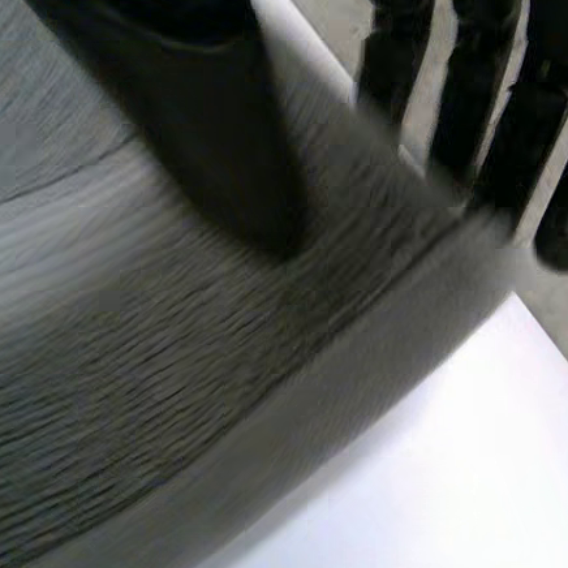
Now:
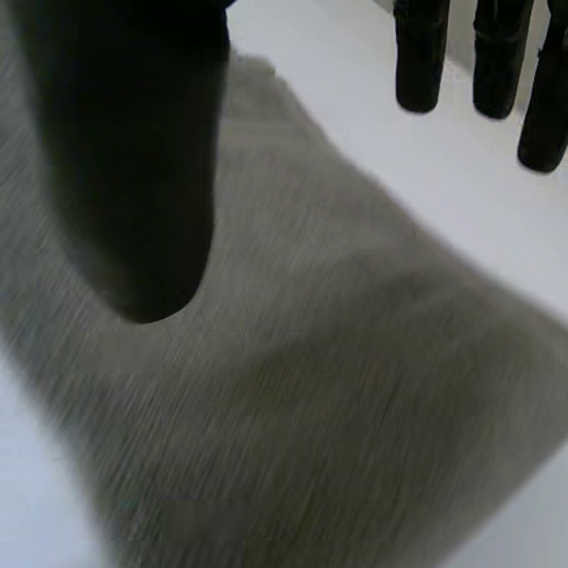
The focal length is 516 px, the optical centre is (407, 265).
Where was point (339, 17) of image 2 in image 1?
out of view
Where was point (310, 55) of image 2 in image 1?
out of view
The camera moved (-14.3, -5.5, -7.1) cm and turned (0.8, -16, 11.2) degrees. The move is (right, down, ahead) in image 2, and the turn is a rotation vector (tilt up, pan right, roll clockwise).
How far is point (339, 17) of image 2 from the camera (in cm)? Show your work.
Same point in image 1: out of view, so can't triangulate
Estimated depth ≈ 67.2 cm
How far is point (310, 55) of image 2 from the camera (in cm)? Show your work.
Same point in image 1: out of view, so can't triangulate
Estimated depth ≈ 55.0 cm
